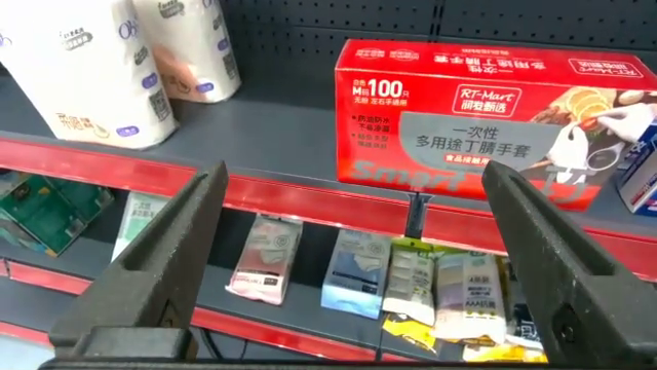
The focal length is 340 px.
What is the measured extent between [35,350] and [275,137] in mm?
1218

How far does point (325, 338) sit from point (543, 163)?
510 millimetres

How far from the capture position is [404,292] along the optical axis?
0.659 metres

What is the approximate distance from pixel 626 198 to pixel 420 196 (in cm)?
19.1

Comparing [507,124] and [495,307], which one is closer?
[507,124]

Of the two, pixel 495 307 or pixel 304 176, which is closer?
pixel 304 176

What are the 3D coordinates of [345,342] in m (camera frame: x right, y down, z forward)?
(0.040, 0.297, 0.643)

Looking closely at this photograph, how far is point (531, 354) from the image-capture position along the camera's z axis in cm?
55.5

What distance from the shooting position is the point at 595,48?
18.23 inches

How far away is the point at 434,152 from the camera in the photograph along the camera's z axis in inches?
11.88

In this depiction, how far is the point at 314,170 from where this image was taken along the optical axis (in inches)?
14.52

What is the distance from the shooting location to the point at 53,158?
0.444 meters

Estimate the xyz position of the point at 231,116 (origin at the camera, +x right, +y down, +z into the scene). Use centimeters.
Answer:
(-12.3, -9.2, 45.2)

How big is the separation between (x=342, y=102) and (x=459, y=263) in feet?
1.696

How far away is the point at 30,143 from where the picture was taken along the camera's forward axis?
0.452 meters

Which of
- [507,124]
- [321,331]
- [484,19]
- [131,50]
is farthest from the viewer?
[321,331]

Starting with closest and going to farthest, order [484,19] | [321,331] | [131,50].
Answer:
[131,50] < [484,19] < [321,331]

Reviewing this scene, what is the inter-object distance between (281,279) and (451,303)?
1.090ft

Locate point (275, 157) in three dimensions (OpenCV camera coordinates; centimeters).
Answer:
(-5.5, -3.2, 38.5)

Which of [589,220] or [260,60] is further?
[260,60]

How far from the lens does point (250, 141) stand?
411 millimetres

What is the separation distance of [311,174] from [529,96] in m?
0.208

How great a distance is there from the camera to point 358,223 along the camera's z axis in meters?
0.352
